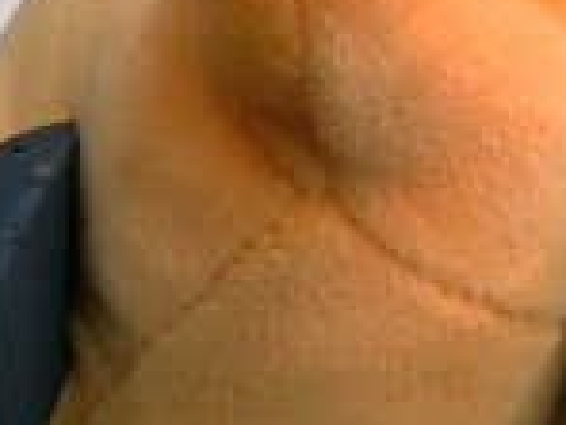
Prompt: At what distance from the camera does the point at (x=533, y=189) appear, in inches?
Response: 2.9

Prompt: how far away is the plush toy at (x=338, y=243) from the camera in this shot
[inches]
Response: 2.8

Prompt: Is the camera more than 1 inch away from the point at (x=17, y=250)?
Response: Yes.

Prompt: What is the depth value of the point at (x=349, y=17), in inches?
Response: 2.6

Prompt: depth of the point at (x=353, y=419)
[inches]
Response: 2.9

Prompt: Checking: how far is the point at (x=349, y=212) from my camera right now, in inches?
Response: 2.8

